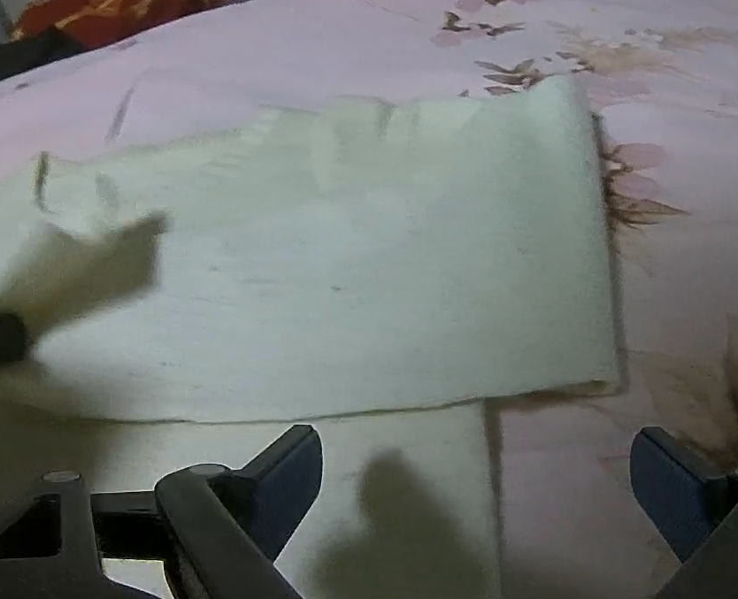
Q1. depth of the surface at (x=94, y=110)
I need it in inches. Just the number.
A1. 16.4

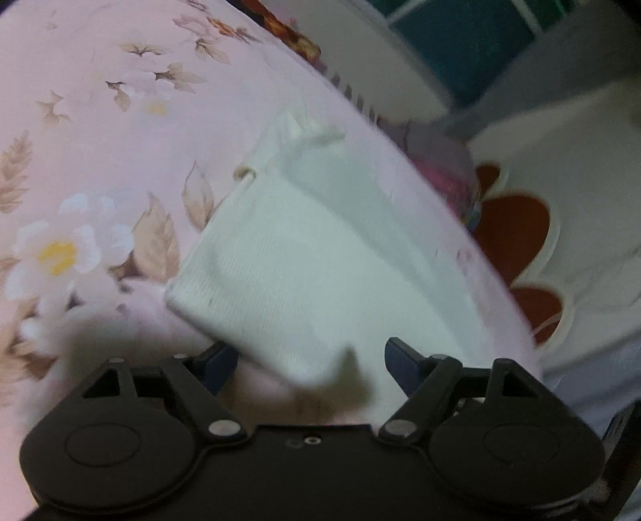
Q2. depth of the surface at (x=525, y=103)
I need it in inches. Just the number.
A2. 52.9

